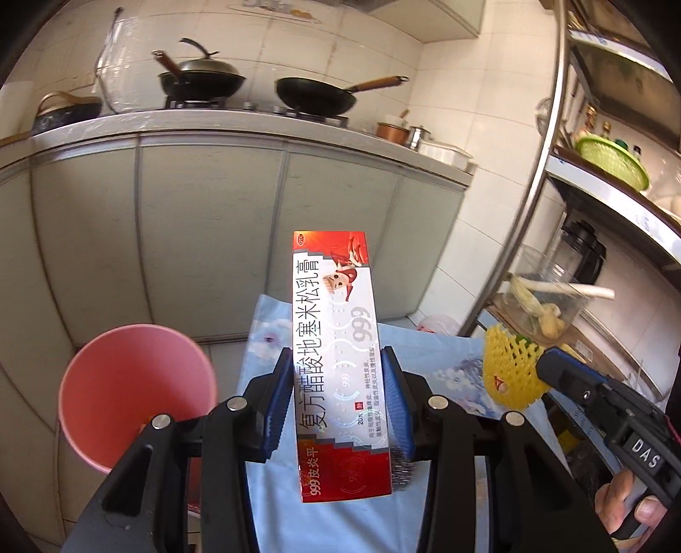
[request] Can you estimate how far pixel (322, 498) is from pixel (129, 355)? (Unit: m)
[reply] 0.365m
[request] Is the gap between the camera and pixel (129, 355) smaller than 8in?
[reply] Nope
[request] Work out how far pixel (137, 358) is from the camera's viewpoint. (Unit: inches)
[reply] 11.8in
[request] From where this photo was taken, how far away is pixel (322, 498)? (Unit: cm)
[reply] 8.4cm
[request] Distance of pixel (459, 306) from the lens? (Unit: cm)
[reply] 107.7cm
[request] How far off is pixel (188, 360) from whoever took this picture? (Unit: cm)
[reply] 30.3cm
